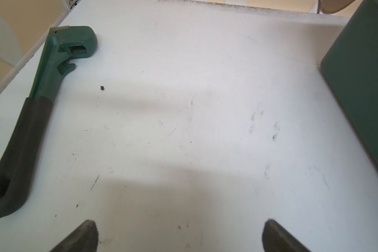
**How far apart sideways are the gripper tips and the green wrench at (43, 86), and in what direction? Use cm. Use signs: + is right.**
-14.9

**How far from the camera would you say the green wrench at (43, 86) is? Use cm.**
18.6

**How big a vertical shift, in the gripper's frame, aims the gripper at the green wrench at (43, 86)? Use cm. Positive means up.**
4.7

